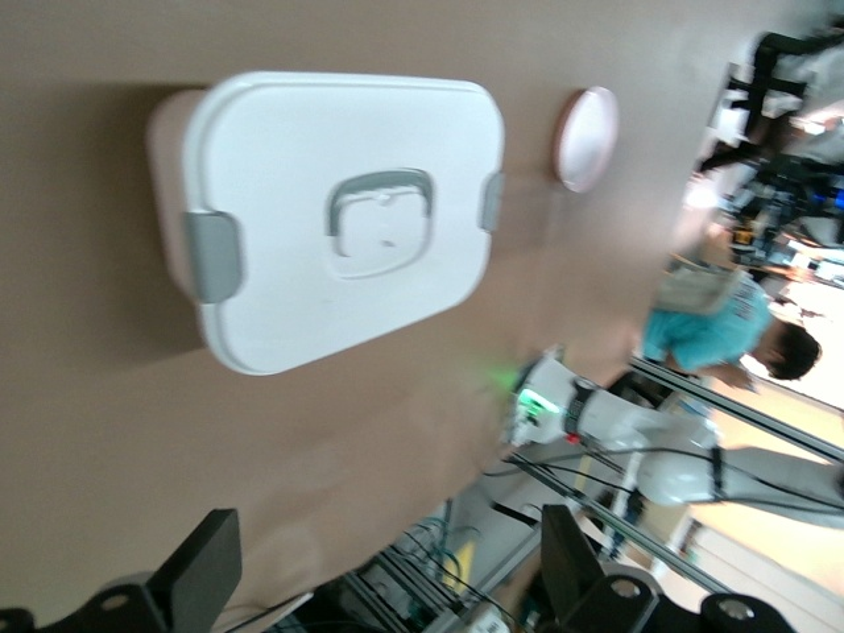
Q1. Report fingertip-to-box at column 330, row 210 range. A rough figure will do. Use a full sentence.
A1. Right now, the box at column 330, row 210 is 297 mm from the gripper tips.

